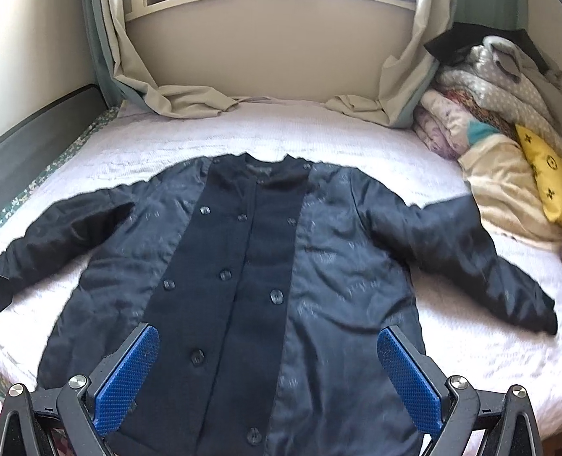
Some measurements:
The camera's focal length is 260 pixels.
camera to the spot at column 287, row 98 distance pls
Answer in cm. 101.0
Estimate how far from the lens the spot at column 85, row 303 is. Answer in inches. 10.3
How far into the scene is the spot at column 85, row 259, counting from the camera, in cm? 36.2
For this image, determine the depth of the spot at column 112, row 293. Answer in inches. 11.1
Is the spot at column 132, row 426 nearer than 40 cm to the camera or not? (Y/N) Y
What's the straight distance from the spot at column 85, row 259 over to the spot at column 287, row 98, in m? 0.962
